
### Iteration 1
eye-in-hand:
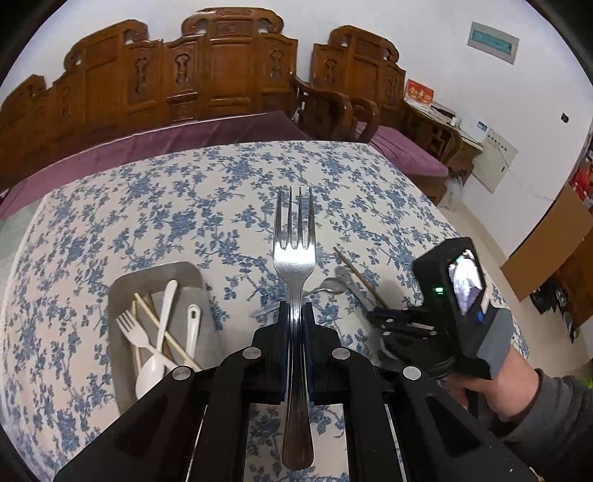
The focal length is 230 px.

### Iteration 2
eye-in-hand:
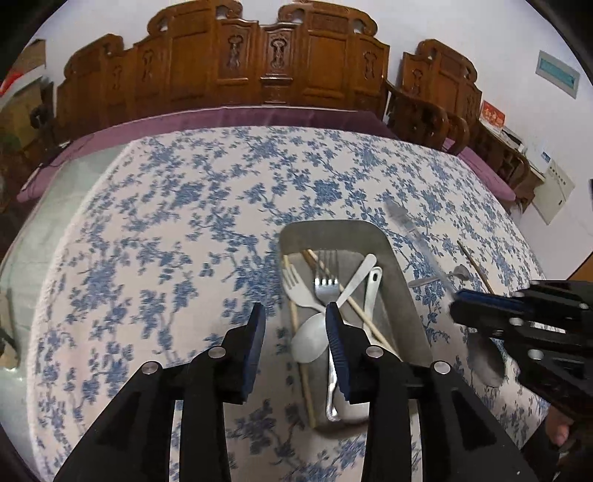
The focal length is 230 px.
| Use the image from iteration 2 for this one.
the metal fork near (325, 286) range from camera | 0.25 m |
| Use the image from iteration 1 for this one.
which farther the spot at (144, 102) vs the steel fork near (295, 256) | the spot at (144, 102) |
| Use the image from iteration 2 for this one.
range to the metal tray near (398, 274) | 0.22 m |
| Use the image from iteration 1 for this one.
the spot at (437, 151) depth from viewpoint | 1.10 m |
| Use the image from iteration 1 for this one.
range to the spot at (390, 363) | 0.25 m |
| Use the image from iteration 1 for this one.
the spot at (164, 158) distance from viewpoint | 0.47 m |
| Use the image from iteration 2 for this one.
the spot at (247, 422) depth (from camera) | 0.16 m |
